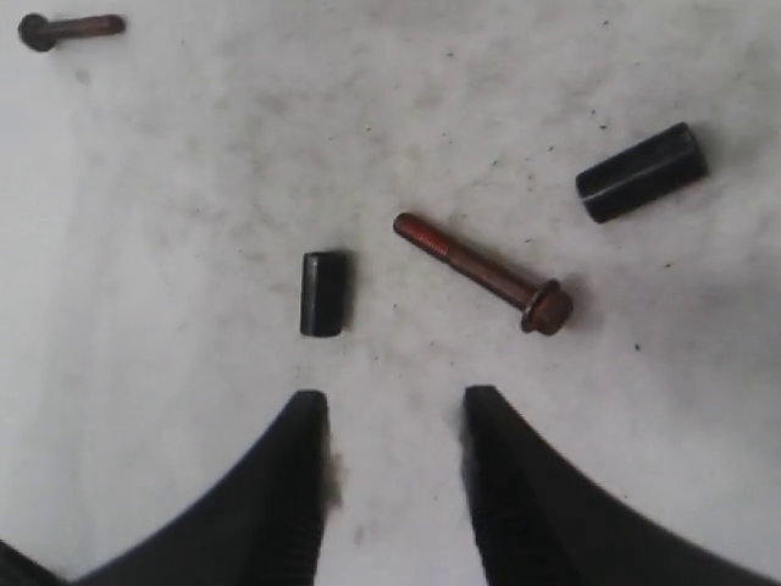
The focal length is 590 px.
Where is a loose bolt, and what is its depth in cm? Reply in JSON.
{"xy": [482, 271], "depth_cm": 21.4}
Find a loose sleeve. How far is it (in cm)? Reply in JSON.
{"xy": [321, 294], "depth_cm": 24.9}
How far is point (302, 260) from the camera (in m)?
0.27
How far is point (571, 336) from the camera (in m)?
0.21
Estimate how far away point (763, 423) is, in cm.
18.2
